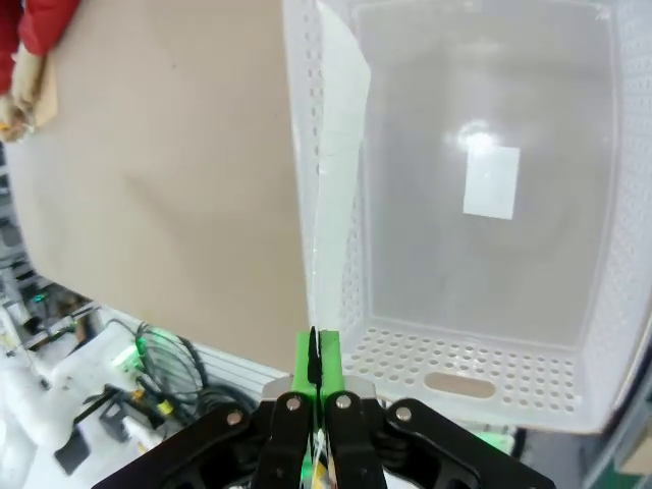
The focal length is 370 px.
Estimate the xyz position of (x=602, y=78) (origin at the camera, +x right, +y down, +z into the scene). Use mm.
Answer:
(178, -113, 171)

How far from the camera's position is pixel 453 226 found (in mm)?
259

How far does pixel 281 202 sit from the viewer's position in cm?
32.3

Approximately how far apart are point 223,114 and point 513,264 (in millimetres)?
279

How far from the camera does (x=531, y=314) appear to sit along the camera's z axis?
252 mm

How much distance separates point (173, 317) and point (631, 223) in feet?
1.684

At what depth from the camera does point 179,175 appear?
0.372 m

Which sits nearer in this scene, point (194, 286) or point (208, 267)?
point (208, 267)

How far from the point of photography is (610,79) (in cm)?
16.9

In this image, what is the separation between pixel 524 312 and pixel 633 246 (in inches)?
4.21

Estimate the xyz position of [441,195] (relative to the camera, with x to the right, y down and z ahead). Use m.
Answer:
(0.082, -0.042, 0.254)

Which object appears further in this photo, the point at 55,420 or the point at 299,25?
the point at 55,420

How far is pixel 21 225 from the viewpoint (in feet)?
2.398

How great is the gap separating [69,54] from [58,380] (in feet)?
2.335

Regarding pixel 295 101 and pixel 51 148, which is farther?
pixel 51 148

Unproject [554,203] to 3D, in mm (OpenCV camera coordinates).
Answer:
(155, -34, 217)

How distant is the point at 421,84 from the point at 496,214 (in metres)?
0.105

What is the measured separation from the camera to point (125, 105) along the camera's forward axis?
378mm

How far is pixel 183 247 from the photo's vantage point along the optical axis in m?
0.410

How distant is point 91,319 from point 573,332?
3.210 metres

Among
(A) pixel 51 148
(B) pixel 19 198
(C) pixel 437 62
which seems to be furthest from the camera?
(B) pixel 19 198

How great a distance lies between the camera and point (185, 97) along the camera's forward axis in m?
0.331

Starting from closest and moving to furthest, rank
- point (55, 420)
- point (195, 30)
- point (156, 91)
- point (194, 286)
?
point (195, 30), point (156, 91), point (194, 286), point (55, 420)
